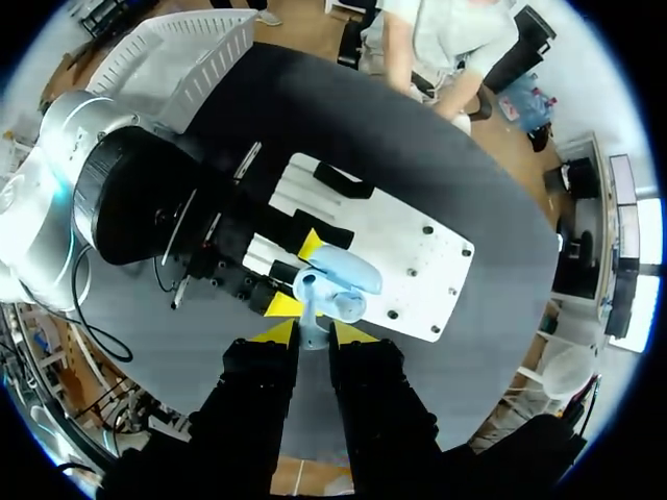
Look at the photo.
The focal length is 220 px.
Query: The white board located at (417, 261) — depth? Answer in a sentence.
Result: The white board located at (417, 261) has a depth from the camera of 27.2 cm.
Query: The spot at (472, 296) — depth? Answer in a sentence.
Result: The spot at (472, 296) has a depth from the camera of 29.1 cm.
Query: The spot at (374, 253) — depth? Answer in a sentence.
Result: The spot at (374, 253) has a depth from the camera of 26.6 cm.
Query: The spot at (188, 142) — depth? Answer in a sentence.
Result: The spot at (188, 142) has a depth from the camera of 25.0 cm.
Query: The spot at (313, 122) — depth? Answer in a sentence.
Result: The spot at (313, 122) has a depth from the camera of 26.7 cm.
Query: The spot at (310, 153) — depth? Answer in a sentence.
Result: The spot at (310, 153) has a depth from the camera of 26.7 cm.
